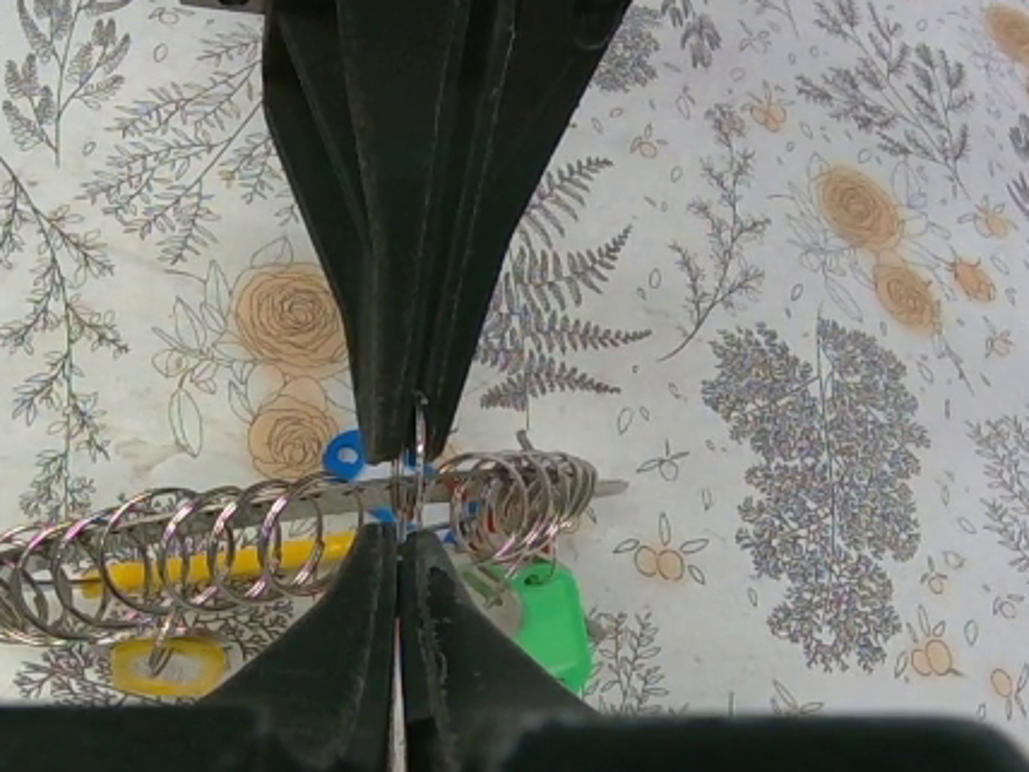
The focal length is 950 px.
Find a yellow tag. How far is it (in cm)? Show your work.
Location: (191, 672)
Edges: (111, 666), (224, 666)
Size in the image = 224 - 111 = 113 px
Real size: about 2.7 cm
Depth = focal length * real size / size in the image = 950 * 2.7 / 113 = 22.7 cm
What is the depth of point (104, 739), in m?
0.03
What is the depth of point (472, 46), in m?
0.13
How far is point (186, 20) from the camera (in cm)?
31.6
